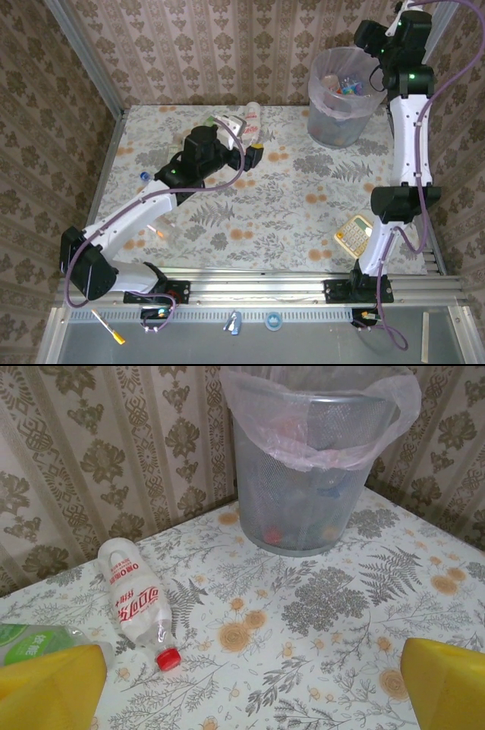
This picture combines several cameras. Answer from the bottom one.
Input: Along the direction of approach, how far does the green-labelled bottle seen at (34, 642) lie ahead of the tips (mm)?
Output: about 196 mm
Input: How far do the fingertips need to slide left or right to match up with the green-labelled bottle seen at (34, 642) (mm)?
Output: left 255 mm
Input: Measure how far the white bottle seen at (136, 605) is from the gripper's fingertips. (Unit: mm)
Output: about 355 mm
